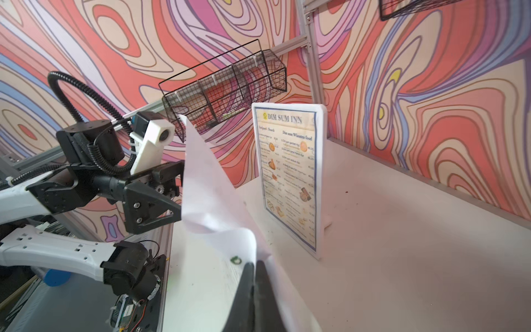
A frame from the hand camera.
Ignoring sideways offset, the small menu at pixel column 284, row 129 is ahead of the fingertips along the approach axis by 32.0 centimeters.
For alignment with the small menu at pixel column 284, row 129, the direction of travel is right.
